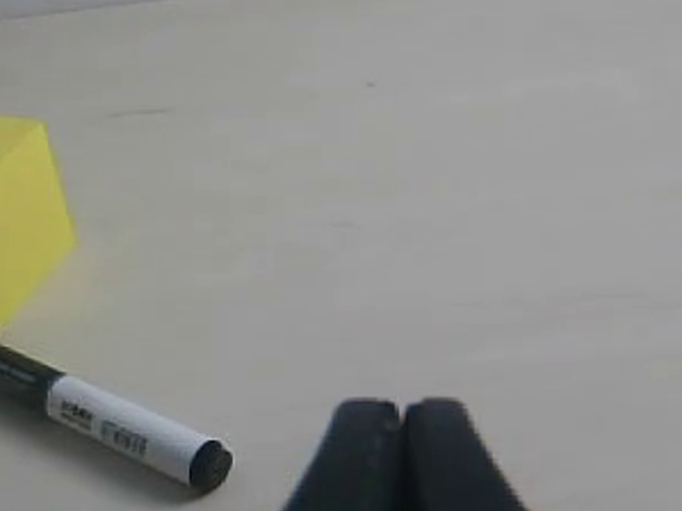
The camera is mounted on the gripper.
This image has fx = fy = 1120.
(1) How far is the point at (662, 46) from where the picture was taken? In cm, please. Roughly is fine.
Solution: It's 57 cm away.
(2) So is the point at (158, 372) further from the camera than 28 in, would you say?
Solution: no
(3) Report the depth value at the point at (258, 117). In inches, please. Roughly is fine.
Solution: Estimated at 22 in.
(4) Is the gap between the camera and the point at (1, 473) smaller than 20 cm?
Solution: no
